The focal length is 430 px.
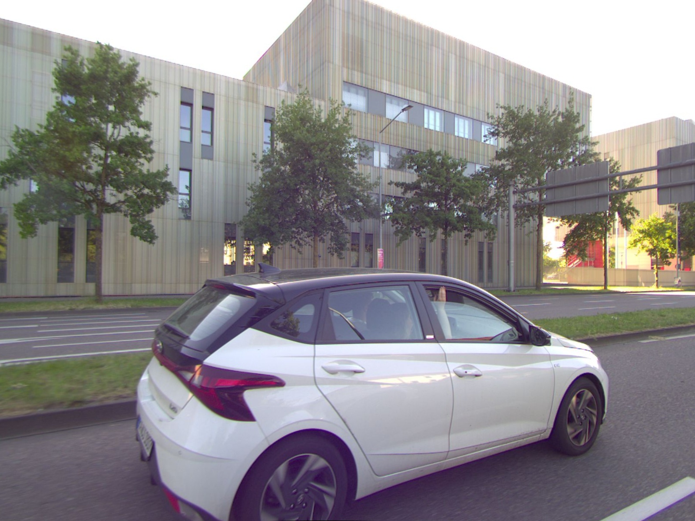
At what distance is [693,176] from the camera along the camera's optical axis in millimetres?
23345

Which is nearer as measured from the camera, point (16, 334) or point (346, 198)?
point (16, 334)

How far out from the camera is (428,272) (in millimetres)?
37036

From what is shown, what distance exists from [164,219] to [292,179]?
974cm

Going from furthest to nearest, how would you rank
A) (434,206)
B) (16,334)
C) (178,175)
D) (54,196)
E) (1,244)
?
(434,206) → (178,175) → (1,244) → (54,196) → (16,334)

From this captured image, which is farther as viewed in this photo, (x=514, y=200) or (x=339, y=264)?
(x=514, y=200)

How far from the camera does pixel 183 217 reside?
83.7 ft

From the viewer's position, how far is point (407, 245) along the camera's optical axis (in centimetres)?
3580

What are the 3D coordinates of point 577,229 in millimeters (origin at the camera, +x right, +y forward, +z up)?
(20635, 39676, 2685)

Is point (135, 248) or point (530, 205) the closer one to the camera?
point (135, 248)

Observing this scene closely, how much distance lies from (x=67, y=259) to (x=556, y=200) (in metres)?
30.3

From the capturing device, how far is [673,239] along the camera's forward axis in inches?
2004

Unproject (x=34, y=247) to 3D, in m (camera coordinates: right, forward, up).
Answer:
(-16.17, 21.29, 0.65)

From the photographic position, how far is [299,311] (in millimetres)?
2369

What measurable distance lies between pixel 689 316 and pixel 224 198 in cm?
2335

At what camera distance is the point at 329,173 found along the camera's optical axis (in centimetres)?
1963

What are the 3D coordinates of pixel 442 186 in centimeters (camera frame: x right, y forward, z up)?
(619, 2837, 466)

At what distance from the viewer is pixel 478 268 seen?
40742 mm

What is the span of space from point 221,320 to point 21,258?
23692 mm

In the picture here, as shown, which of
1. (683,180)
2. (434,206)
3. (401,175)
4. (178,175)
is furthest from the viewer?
(401,175)

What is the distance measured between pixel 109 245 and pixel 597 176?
2944 centimetres

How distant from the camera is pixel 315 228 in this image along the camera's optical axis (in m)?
22.9

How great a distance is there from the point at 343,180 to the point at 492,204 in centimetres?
1965
